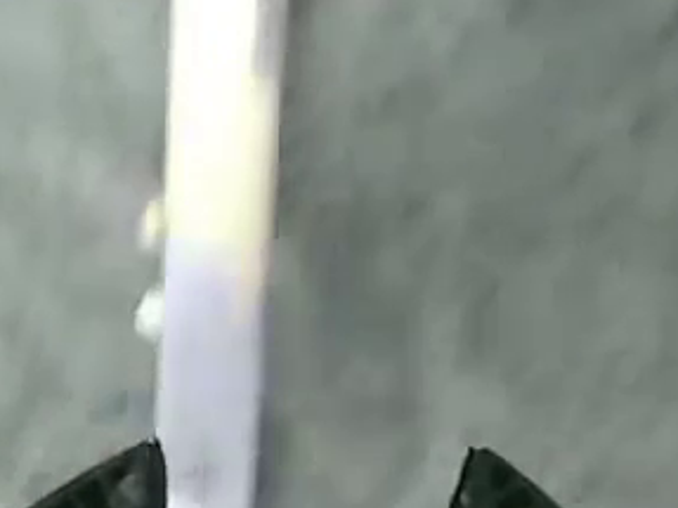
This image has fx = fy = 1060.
**The pen seen at (223, 102) is less than 0.06 m from camera, true? True or false?**
False.

**Point (38, 176) is how far from the camera (metres)? Digits only.**
0.127

**Say how far the pen seen at (223, 102) is from point (669, 289). I need it in metres. Digits only.**
0.061

**what depth is point (669, 289) at
I need it in metres. Digits only.**
0.138

**How far is point (445, 443) from me, looking through this camera (metres)? Digits only.**
0.140

**how far between point (445, 443) and point (270, 90)
I need it in metres. Digits only.**
0.052

**Please compute the straight-line distance between point (610, 487) and point (38, 176). I need it in metres. Digits only.**
0.085

